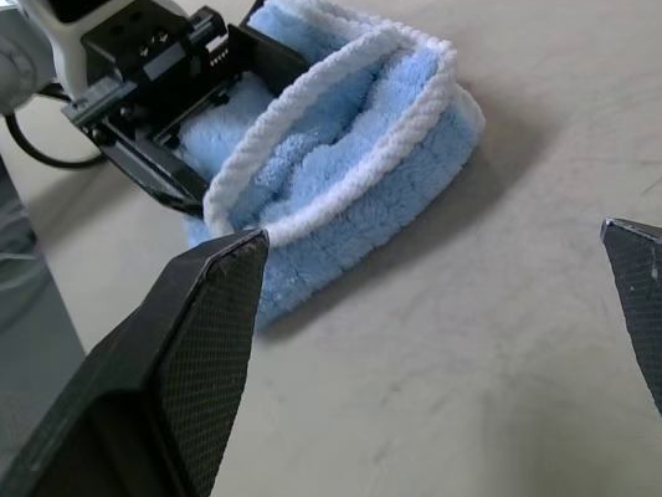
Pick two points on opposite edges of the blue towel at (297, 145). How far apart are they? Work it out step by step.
Real size ~ 11.9 cm
Opposite edges: (189, 236), (429, 37)
Size in pixels = sqrt((429 - 189)**2 + (236 - 37)**2) = 312 px
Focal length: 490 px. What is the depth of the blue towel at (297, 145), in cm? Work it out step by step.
Distance = focal length * real size / size in pixels = 490 * 11.9 / 312 = 18.7 cm
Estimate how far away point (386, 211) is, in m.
0.167
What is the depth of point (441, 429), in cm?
12.4
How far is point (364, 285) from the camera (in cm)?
16.1
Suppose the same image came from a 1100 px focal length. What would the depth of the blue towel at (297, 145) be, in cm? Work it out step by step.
Distance = focal length * real size / size in pixels = 1100 * 11.9 / 312 = 42.0 cm
